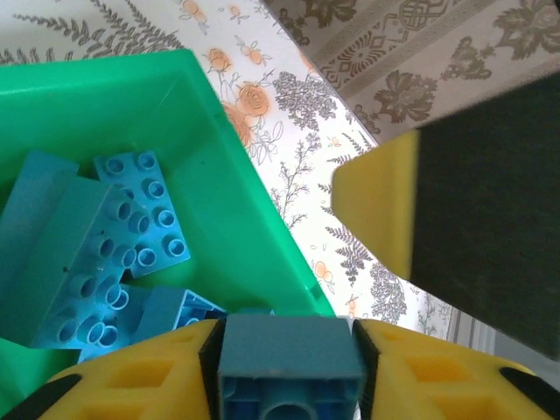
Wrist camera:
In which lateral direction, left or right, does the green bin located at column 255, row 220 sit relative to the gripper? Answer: The lateral correction needed for the green bin located at column 255, row 220 is to the left.
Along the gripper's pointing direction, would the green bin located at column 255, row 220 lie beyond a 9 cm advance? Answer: No.
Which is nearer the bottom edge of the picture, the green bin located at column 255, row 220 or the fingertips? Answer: The fingertips are closer to the bottom edge than the green bin located at column 255, row 220.
